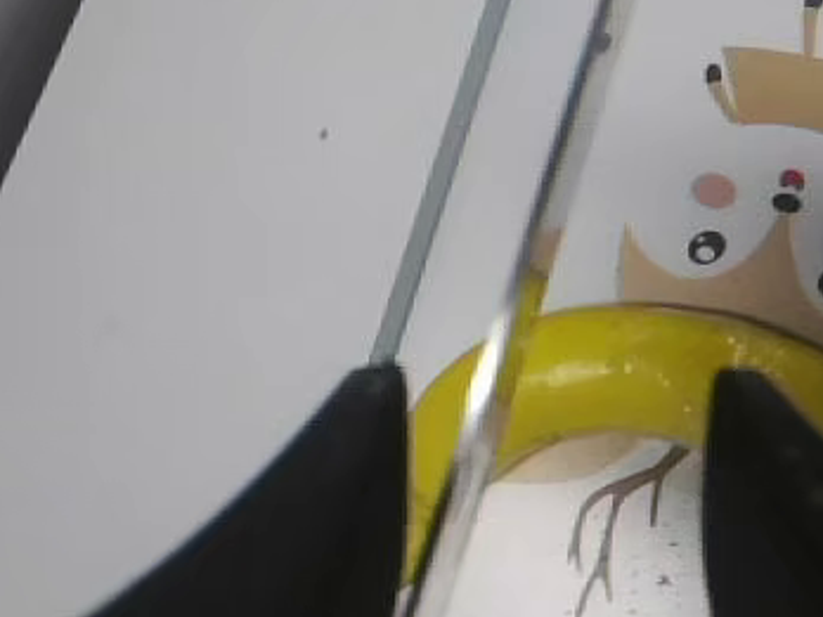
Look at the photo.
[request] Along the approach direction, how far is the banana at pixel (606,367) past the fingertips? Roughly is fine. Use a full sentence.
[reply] The along-axis distance from the fingertips to the banana at pixel (606,367) works out to 16 cm.
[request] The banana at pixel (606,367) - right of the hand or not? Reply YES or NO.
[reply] YES
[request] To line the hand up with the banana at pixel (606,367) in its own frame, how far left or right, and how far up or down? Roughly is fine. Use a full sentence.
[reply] In the gripper frame, pointing the fingers straight at the banana at pixel (606,367) calls for a shift of 2 cm right and 9 cm down.
